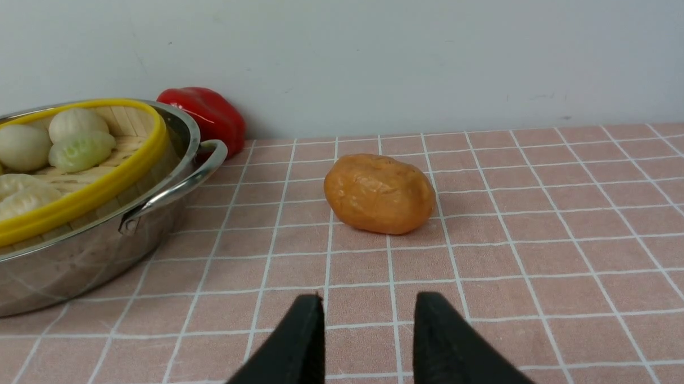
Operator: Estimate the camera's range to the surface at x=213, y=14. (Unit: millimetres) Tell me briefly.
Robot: That's 518mm.
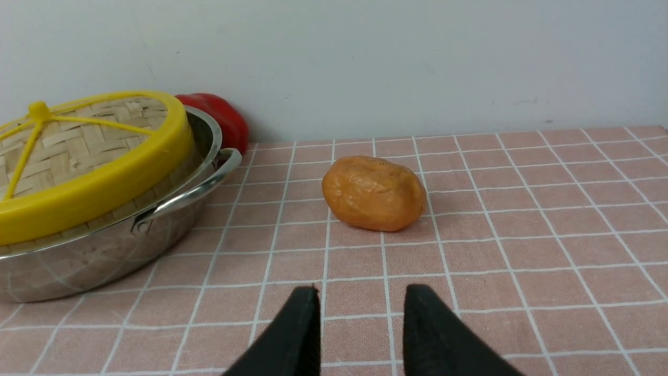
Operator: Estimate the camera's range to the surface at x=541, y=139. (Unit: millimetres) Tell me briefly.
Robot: That's 535mm.
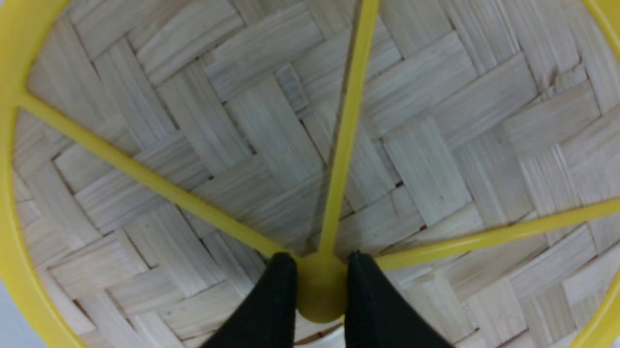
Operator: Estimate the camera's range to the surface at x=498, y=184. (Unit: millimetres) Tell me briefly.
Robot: That's 126mm.
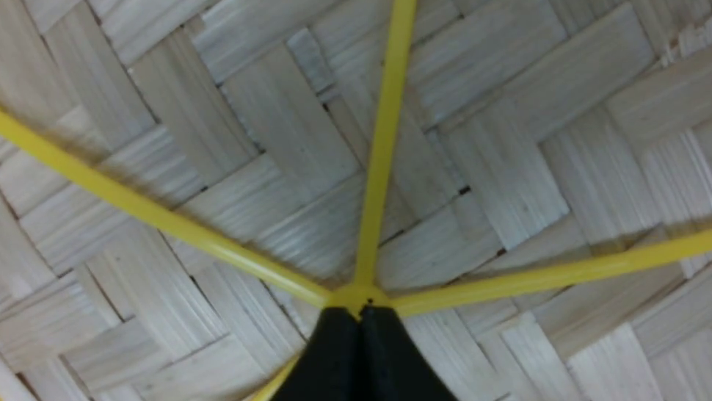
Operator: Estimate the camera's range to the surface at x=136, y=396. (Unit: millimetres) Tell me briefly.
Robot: That's 158mm.
